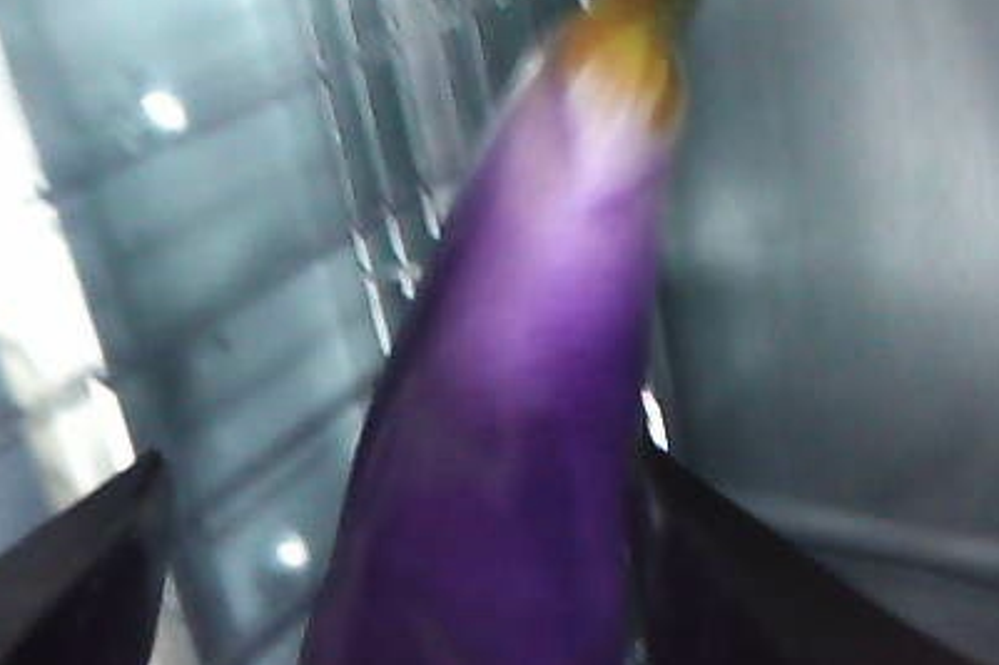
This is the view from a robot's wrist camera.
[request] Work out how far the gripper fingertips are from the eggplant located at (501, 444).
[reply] 19 mm
